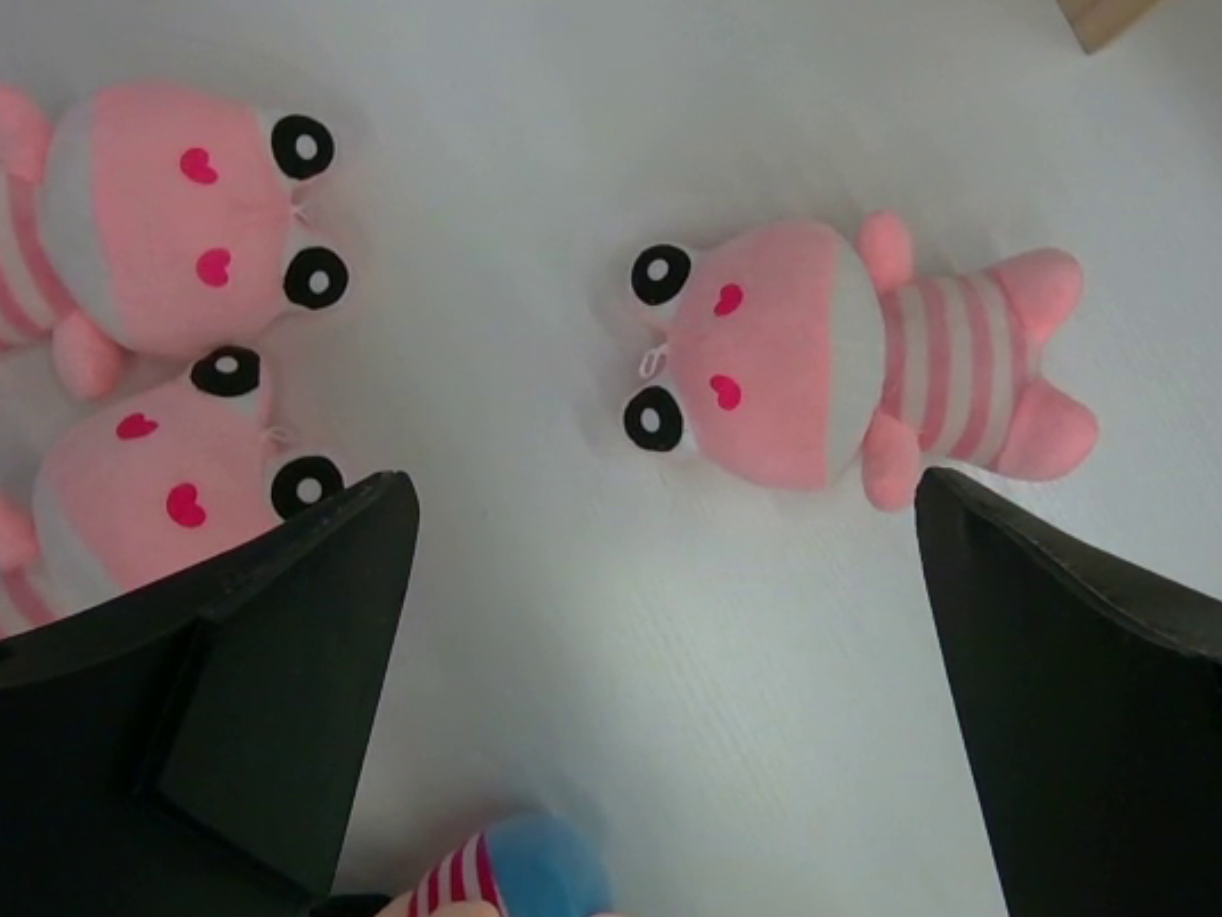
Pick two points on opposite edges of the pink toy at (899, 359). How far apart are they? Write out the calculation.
True size ≈ 17.4 cm
Endpoints: (651, 383), (1043, 346)
Size in pixels = √((1043 − 651)² + (383 − 346)²) = 394 px
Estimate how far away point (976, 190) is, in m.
0.457
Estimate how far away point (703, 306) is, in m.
0.376
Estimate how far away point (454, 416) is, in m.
0.427
